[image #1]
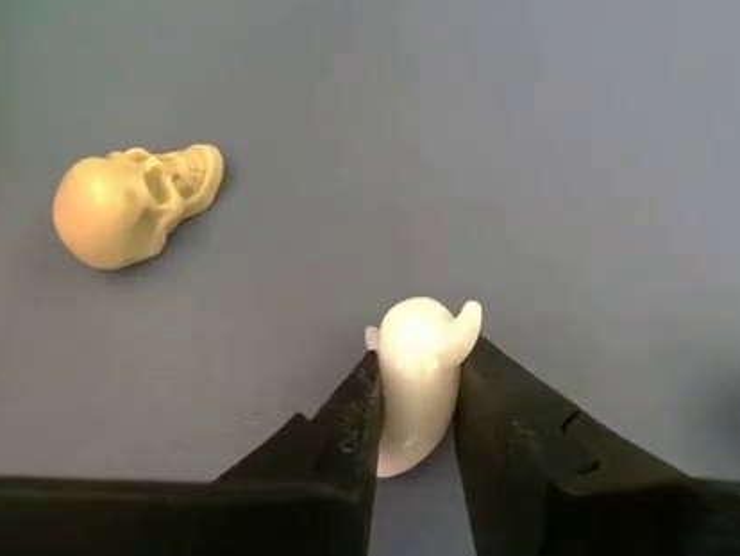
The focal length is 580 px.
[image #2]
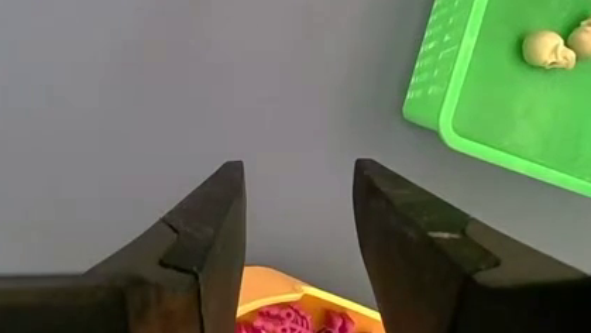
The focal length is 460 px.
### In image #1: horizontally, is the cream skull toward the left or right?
left

